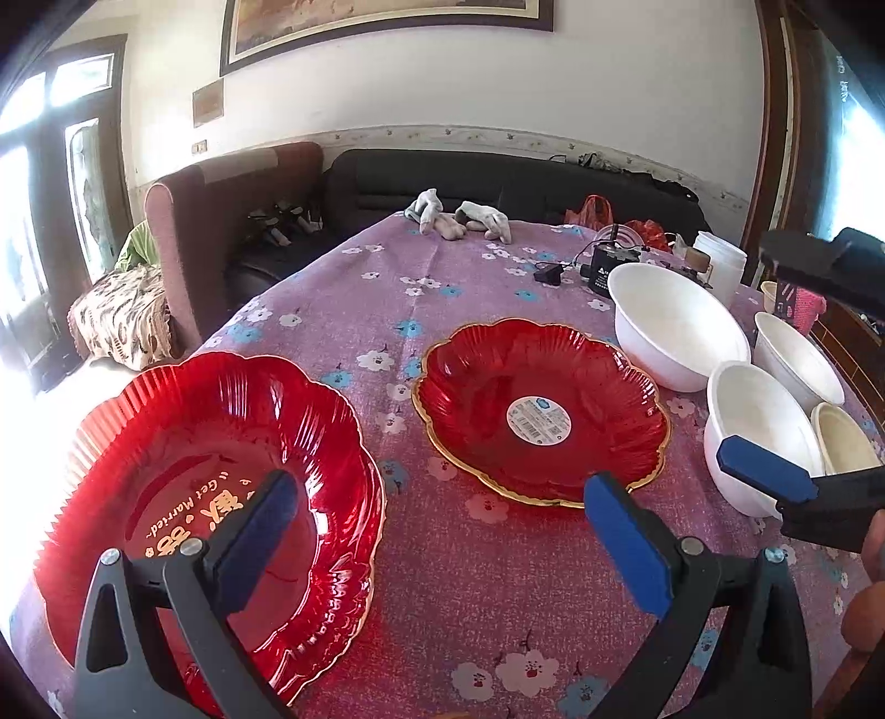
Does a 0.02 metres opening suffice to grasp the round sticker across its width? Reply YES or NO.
NO
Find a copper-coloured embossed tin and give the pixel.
not in view
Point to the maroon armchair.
[232, 227]
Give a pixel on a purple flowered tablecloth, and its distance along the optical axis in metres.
[470, 581], 0.133 metres
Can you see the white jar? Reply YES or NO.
YES
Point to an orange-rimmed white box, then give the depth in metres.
not in this picture
